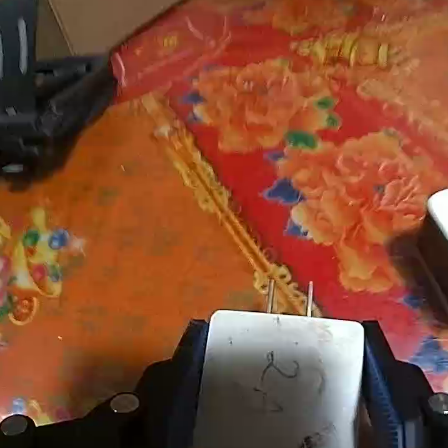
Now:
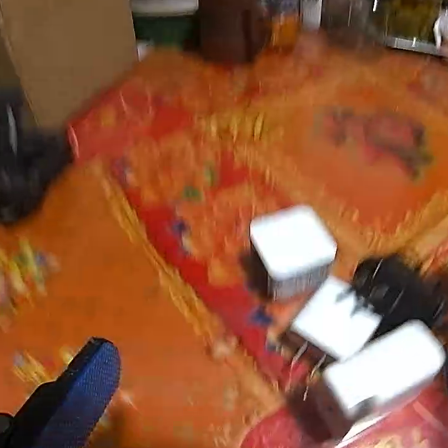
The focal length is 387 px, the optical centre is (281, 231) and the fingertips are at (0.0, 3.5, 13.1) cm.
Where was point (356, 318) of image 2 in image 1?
out of view
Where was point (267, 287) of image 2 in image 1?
[441, 301]
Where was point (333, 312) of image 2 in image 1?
out of view
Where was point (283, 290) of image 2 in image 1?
out of view
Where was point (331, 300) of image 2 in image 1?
out of view
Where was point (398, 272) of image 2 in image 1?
out of view
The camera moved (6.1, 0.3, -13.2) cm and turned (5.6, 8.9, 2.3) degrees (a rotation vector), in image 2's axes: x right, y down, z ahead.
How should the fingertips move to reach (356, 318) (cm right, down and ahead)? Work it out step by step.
Same point in image 1: out of view, so can't triangulate
Depth by eye ≈ 25.6 cm
Right of the camera ≈ 5.1 cm
Down from the camera ≈ 6.0 cm
From the fingertips = (right, down, depth) − fingertips = (5.1, 6.0, 25.6) − (0.0, 3.5, 13.1) = (5.1, 2.5, 12.5) cm
Would the fingertips close on that exact spot? no
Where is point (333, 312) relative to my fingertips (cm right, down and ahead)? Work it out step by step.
Same point in image 1: out of view, so can't triangulate
Depth by eye ≈ 25.9 cm
Right of the camera = (x − centre x) × depth ÷ focal length = (333 − 281) × 25.9 ÷ 387 = 3.5 cm
Down from the camera = (y − centre y) × depth ÷ focal length = (312 − 231) × 25.9 ÷ 387 = 5.4 cm
From the fingertips = (right, down, depth) − fingertips = (3.5, 5.4, 25.9) − (0.0, 3.5, 13.1) = (3.5, 1.9, 12.8) cm
Would the fingertips close on that exact spot? no
